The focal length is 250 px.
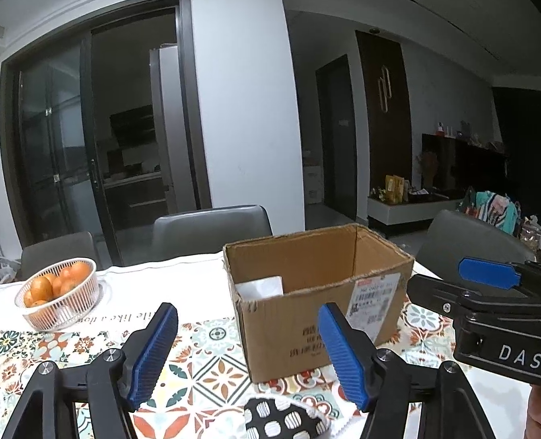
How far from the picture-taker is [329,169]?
354.4 centimetres

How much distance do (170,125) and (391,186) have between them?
2.118 meters

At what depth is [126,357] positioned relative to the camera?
6.8 cm

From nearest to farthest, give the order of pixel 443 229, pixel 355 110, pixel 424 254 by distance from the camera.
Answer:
pixel 443 229
pixel 424 254
pixel 355 110

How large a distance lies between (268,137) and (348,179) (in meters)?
1.909

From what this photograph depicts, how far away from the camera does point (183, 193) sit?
156.4cm

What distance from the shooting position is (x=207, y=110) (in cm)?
131.3

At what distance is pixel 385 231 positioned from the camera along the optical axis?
2432mm

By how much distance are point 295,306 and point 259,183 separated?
4.302 ft

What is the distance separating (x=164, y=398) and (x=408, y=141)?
3129 millimetres

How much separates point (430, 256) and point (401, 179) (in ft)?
6.565

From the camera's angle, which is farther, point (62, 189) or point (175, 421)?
point (62, 189)

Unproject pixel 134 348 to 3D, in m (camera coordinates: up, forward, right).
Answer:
(-0.048, 0.074, -0.051)

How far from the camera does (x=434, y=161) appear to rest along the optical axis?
233.0cm

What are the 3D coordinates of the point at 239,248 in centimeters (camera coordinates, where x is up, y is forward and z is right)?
(-4.4, 36.7, -4.6)

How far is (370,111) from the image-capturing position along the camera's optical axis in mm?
2325

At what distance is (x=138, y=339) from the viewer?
0.079 meters

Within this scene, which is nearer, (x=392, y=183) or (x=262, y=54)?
(x=262, y=54)

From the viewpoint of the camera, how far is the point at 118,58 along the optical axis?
2.210m

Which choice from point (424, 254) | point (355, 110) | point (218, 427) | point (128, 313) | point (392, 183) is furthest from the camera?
point (355, 110)

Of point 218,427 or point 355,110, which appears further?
point 355,110

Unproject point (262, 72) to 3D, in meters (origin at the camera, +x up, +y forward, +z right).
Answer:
(0.901, 1.316, -0.029)

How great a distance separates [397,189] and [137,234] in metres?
3.205
